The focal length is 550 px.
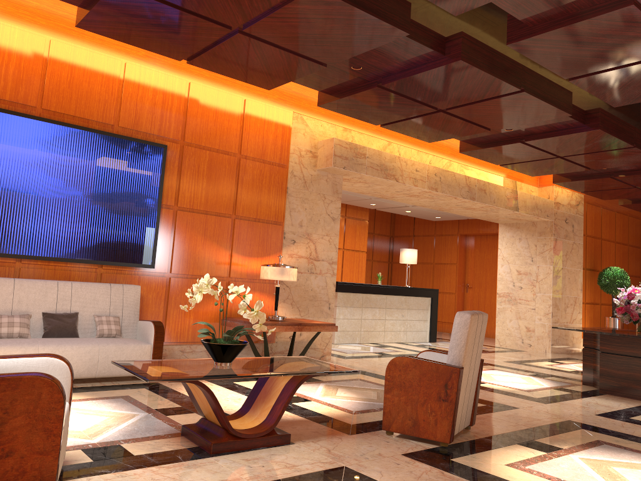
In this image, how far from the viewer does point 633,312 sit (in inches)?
276

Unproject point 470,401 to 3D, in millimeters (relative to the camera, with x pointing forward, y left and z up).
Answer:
(4338, -1172, -1429)

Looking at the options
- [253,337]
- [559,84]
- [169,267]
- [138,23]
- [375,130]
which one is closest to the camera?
[138,23]

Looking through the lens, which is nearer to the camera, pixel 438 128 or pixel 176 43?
pixel 176 43

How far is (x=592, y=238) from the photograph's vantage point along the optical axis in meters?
13.4

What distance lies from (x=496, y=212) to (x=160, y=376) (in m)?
8.96

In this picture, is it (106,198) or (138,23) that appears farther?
(106,198)

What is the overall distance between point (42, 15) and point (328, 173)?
13.6ft

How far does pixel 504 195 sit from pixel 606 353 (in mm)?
4285

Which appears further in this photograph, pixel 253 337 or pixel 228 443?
pixel 253 337

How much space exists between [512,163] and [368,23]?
5414 mm

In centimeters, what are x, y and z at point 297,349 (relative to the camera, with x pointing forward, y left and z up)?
(772, 33, -183)

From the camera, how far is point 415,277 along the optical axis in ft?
52.7

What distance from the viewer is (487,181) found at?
10.8 meters

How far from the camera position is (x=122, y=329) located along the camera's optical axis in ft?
19.1

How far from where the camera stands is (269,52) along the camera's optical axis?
5400 millimetres

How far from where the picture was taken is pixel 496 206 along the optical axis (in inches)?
408

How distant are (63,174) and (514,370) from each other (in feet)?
22.1

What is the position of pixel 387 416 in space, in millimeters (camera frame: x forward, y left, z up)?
(4133, -501, -1478)

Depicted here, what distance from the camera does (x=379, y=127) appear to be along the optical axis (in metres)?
8.94

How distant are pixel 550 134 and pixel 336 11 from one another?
4.34 metres

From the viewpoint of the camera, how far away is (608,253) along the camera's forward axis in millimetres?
13968

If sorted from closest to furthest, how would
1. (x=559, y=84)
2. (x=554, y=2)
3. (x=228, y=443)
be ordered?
1. (x=228, y=443)
2. (x=554, y=2)
3. (x=559, y=84)
